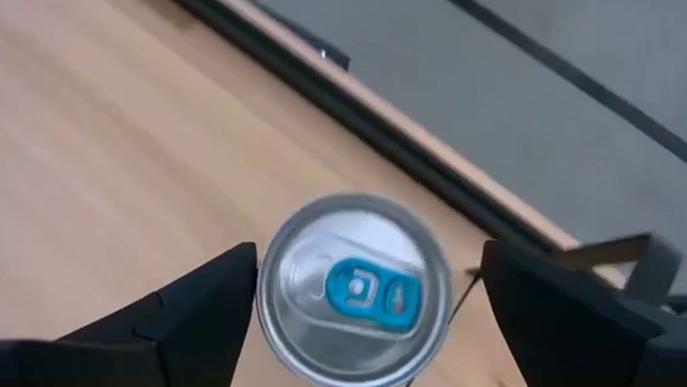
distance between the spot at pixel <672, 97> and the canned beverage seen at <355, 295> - 1.884 metres
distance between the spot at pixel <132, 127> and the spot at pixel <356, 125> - 0.153 metres
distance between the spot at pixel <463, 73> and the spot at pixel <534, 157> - 0.370 metres
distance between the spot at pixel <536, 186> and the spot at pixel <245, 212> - 1.243 metres
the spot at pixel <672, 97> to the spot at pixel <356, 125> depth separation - 1.180 metres
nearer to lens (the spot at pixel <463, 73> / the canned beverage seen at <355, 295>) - The canned beverage seen at <355, 295>
